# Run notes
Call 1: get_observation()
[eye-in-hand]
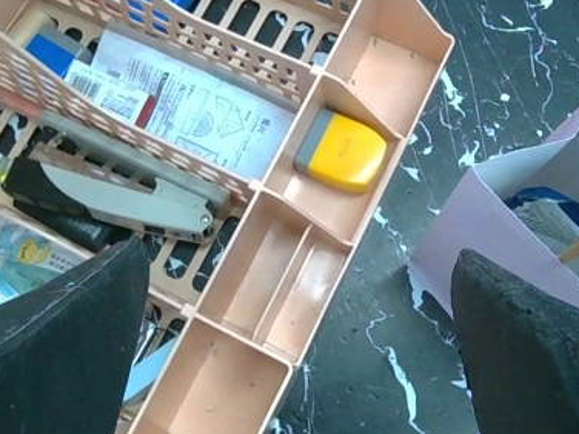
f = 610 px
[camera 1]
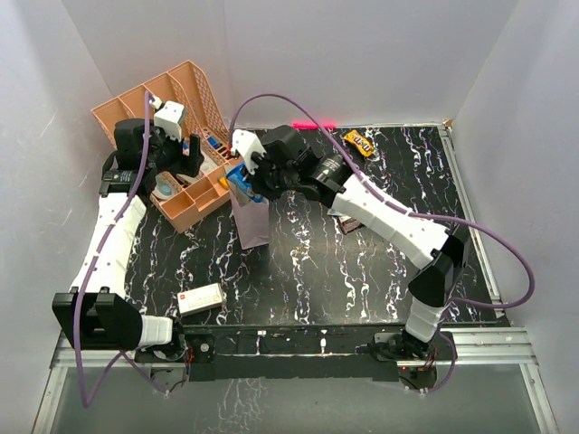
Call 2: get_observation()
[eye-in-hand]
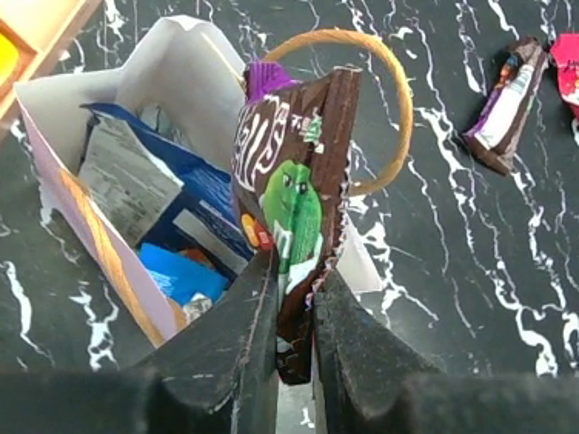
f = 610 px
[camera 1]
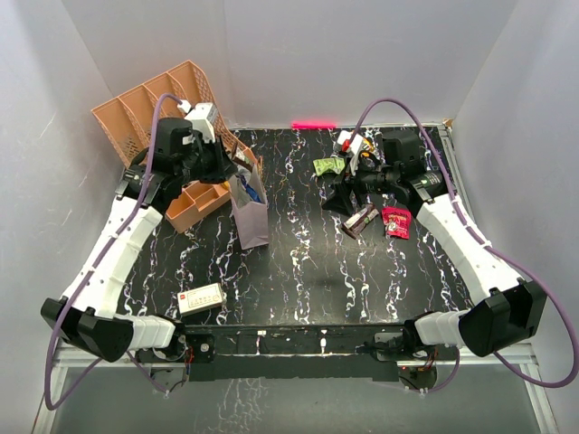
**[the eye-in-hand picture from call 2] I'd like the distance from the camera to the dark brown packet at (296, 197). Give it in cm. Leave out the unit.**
12.0

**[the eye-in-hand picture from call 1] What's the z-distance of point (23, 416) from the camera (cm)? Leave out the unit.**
8.9

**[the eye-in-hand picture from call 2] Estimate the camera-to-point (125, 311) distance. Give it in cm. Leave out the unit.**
42.7

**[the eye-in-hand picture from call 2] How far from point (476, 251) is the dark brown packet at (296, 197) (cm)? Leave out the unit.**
43.4

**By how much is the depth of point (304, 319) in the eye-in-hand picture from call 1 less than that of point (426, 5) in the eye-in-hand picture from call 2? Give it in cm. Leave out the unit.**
12.3

